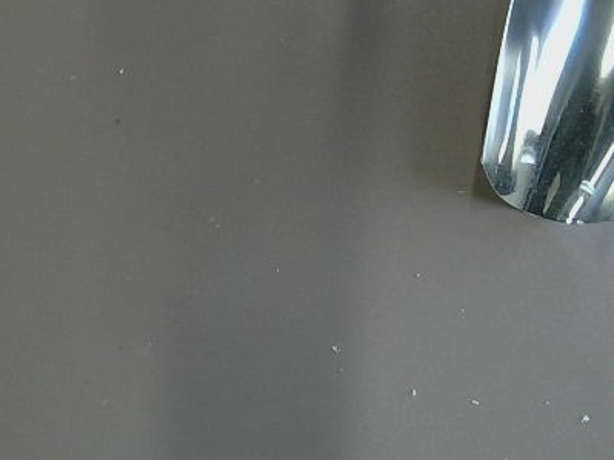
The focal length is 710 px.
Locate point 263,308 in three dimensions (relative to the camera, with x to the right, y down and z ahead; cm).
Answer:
(-2.0, 3.7, 34.7)

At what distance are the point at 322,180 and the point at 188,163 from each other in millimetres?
65

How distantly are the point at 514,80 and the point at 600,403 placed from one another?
6.15 inches

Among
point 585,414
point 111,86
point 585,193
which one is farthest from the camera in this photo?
point 111,86

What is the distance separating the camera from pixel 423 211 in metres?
0.334

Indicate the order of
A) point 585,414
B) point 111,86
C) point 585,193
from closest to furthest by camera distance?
point 585,193, point 585,414, point 111,86

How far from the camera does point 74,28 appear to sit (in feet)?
1.154

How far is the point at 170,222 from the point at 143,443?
107mm

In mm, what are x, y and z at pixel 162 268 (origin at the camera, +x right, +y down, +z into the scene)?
(-69, 18, 352)

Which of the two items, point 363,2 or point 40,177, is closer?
point 363,2

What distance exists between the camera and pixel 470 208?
0.332 metres

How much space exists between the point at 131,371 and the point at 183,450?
0.148ft

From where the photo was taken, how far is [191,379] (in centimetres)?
35.3

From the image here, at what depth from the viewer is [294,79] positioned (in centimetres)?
33.9

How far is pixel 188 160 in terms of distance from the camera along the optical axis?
348mm

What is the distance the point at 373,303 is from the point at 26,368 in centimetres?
17.1

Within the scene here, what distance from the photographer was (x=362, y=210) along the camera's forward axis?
33.8 centimetres

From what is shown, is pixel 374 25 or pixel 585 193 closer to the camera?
pixel 585 193

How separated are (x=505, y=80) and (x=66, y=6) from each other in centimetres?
21.4

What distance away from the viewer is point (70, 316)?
35.9 cm

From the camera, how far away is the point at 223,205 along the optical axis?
347 millimetres

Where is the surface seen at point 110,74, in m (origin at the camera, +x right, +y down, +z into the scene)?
(-0.095, -0.076, 0.351)
